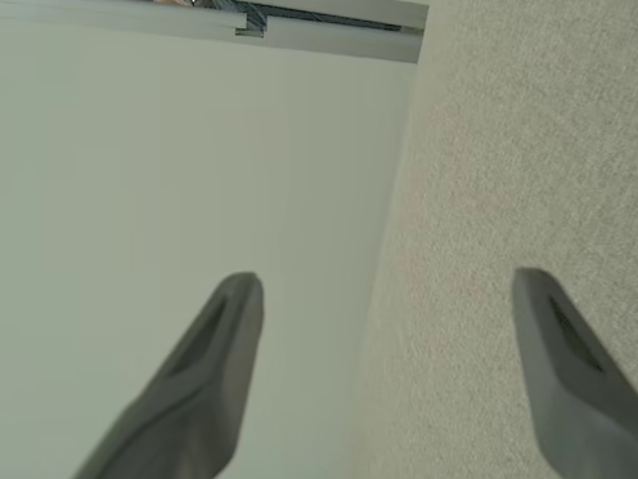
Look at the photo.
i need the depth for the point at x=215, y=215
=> 94.2 cm
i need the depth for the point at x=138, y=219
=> 93.3 cm
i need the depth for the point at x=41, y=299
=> 98.3 cm
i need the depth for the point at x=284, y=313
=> 103.7 cm
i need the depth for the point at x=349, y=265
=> 100.6 cm
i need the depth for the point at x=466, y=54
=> 34.3 cm
